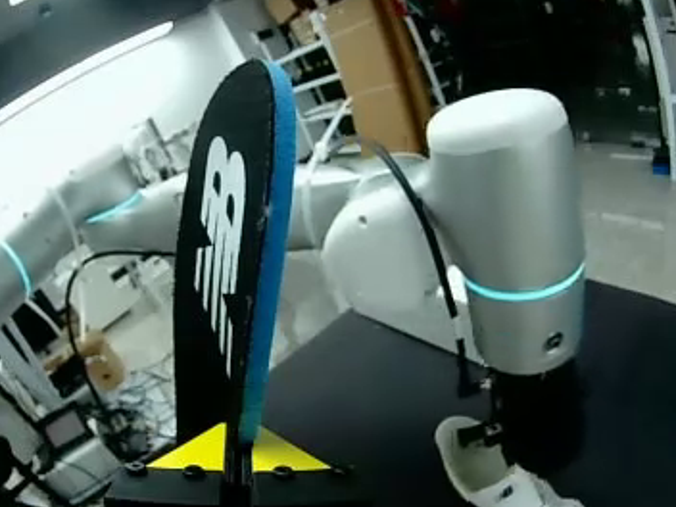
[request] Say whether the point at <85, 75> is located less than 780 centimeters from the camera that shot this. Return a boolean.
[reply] True
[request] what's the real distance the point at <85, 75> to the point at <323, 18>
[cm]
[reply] Roughly 273.3 centimeters in a straight line.
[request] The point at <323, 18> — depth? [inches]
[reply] The point at <323, 18> sits about 140.0 inches away.
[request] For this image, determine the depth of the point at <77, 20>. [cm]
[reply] About 346.1 centimeters from the camera.
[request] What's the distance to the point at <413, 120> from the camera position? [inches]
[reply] It's 137.2 inches away.
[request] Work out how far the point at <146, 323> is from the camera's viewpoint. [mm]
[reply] Estimated at 3166 millimeters.
